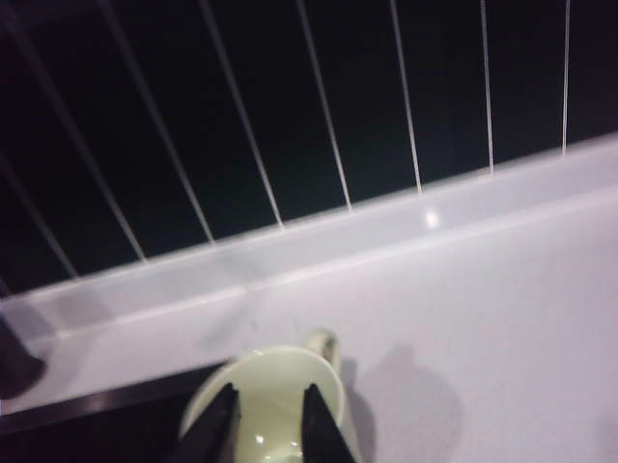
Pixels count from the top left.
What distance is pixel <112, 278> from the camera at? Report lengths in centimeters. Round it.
48 centimeters
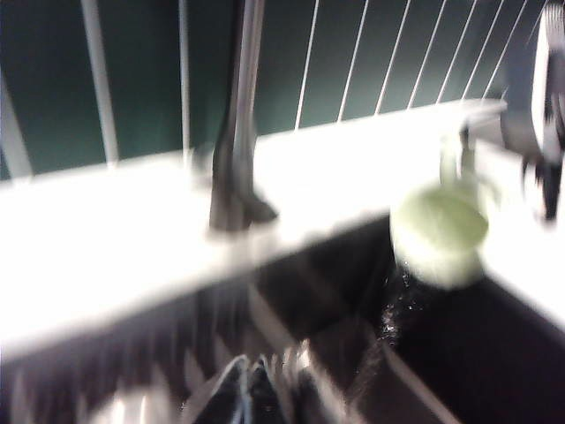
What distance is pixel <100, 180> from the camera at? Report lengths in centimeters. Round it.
40 centimeters
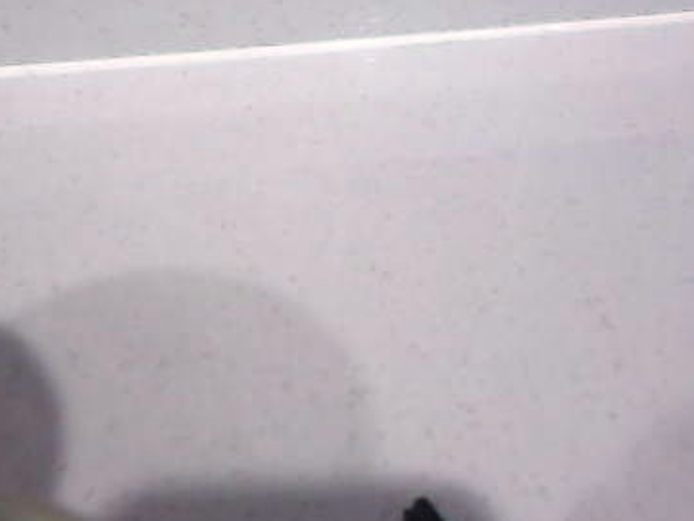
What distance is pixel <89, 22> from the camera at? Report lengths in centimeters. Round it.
27 centimeters
